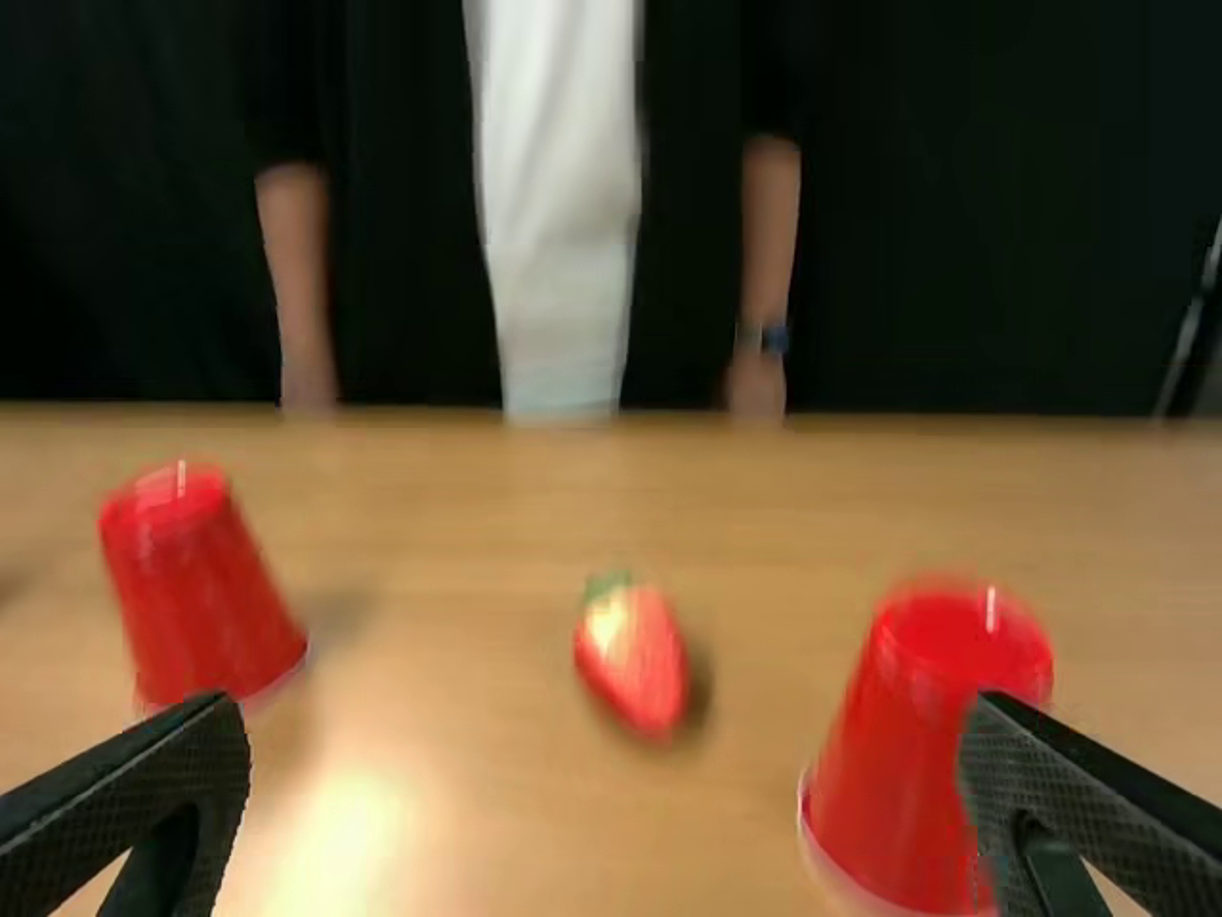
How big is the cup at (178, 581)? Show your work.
Real size ≈ 12.8 cm
Opposite edges: (130, 485), (238, 700)
Apparent size = √((238 − 130)² + (700 − 485)²) = 241 px
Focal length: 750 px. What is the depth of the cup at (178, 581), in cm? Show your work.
Distance = focal length × real size ÷ apparent size = 750 × 12.8 ÷ 241 = 39.8 cm
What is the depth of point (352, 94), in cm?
61.9
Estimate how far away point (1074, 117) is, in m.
0.787
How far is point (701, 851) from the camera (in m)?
0.323
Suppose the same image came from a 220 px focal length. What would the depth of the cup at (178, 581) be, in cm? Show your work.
Distance = focal length × real size ÷ apparent size = 220 × 12.8 ÷ 241 = 11.7 cm
